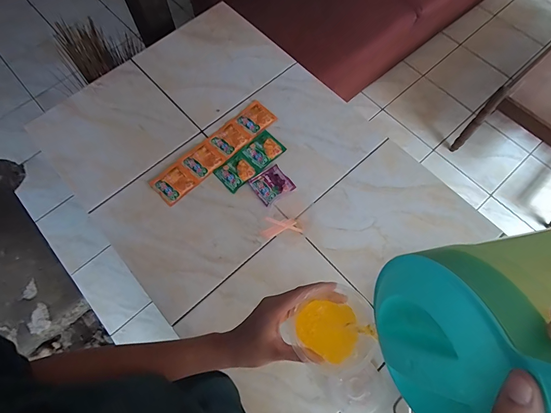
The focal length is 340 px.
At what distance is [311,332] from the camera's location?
37.6 cm

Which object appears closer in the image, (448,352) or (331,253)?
(448,352)

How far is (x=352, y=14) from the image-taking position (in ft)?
4.136

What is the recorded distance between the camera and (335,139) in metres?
0.755

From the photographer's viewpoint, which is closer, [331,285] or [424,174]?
[331,285]

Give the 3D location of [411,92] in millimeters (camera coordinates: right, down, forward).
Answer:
(641, -539, 1601)

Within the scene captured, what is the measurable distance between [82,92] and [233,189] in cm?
44.2

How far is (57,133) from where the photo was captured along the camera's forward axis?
77.6 centimetres

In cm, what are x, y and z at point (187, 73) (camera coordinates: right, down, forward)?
(-20.9, -31.8, 81.3)

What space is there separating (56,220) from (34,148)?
321 millimetres

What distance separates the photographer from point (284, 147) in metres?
0.749

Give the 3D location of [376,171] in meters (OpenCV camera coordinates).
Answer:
(0.216, -0.074, 0.728)

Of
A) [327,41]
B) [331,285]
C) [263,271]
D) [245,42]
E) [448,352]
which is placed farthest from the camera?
[327,41]

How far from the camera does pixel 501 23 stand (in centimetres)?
171.8

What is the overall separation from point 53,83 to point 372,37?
1365 millimetres

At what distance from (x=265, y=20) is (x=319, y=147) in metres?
0.671

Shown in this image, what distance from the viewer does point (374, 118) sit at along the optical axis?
1544 millimetres

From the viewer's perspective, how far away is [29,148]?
4.612 feet

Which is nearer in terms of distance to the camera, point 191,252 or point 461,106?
point 191,252

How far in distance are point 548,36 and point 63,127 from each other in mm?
2132

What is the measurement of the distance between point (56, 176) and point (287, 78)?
108.3cm

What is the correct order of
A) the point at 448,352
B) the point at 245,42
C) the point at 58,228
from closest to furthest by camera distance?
the point at 448,352
the point at 245,42
the point at 58,228

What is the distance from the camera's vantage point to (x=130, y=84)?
2.628ft
